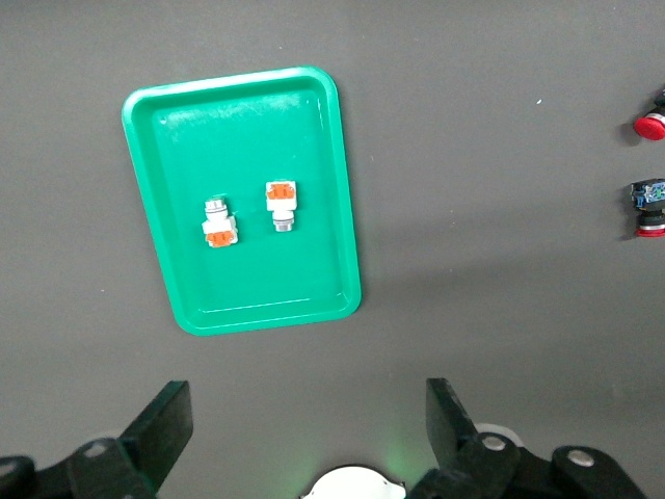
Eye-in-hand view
[request] Which is at a greater distance from the camera, the spot at pixel (262,242) or the spot at pixel (76,473)?
[reply] the spot at pixel (262,242)
[request] Camera distance of the spot at pixel (585,94) in cm? Roughly is fine. Don't use digits.
[reply] fifty-two centimetres
[request] What's the depth to the spot at pixel (5,327) in cm? Roughly is fine. Don't use digits.
[reply] fifty-nine centimetres
